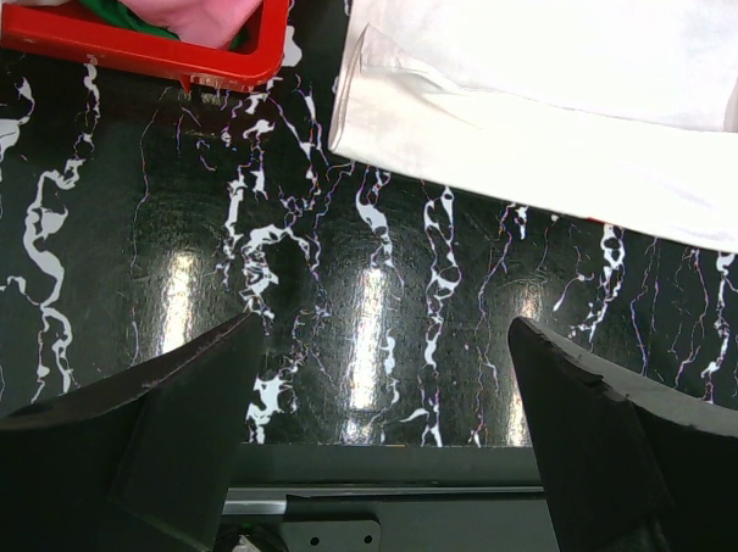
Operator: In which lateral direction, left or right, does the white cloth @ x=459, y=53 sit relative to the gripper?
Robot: right
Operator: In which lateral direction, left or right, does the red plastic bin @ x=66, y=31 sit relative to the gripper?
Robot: left
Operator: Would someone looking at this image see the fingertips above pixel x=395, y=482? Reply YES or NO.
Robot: YES
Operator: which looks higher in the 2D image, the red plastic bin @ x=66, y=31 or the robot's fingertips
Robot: the red plastic bin @ x=66, y=31
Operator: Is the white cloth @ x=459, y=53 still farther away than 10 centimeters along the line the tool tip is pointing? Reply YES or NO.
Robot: YES
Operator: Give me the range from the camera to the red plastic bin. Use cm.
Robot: 24.0 centimeters
